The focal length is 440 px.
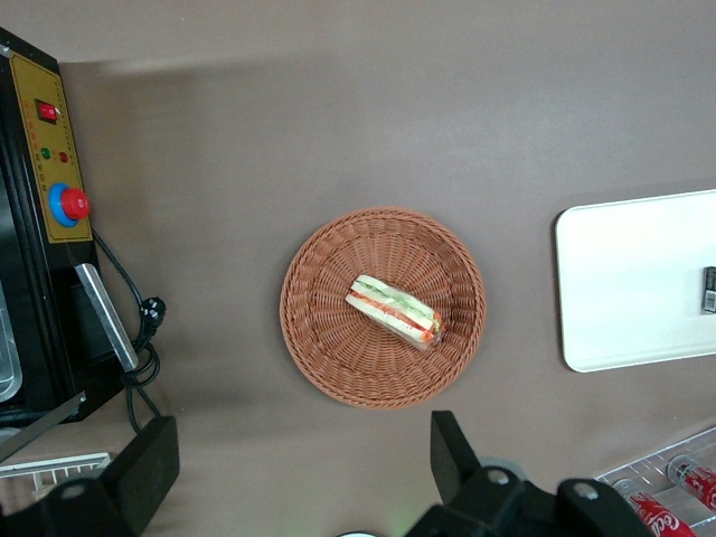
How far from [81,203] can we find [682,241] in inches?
35.16

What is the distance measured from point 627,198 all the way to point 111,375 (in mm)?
824

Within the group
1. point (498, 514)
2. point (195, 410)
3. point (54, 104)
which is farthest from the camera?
point (195, 410)

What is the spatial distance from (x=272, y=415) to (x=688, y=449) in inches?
27.29

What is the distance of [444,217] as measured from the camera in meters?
0.664

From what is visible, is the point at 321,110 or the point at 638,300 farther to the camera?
the point at 638,300

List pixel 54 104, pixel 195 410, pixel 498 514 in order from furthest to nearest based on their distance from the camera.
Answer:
pixel 195 410 > pixel 54 104 > pixel 498 514

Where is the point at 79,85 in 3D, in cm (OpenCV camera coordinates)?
(-40.3, -27.1, 61.9)

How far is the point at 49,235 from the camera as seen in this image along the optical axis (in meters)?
0.531

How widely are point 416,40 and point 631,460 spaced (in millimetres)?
758

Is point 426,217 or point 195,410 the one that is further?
point 195,410

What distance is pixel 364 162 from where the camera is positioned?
2.130 feet

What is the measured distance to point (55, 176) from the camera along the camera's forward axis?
557 mm

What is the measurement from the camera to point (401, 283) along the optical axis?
2.168 feet

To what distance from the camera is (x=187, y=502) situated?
2.280 feet

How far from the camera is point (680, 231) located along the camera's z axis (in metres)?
0.680

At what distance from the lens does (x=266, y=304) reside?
66.5 cm

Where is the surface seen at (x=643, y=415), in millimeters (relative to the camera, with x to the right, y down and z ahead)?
(469, 235, 715)

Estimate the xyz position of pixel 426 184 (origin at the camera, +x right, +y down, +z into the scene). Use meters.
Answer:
(0.100, -0.137, 0.657)

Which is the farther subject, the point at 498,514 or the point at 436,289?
the point at 436,289

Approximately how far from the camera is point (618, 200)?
2.208 feet

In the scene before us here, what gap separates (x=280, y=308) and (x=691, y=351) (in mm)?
665

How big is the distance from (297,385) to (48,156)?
46.0 centimetres
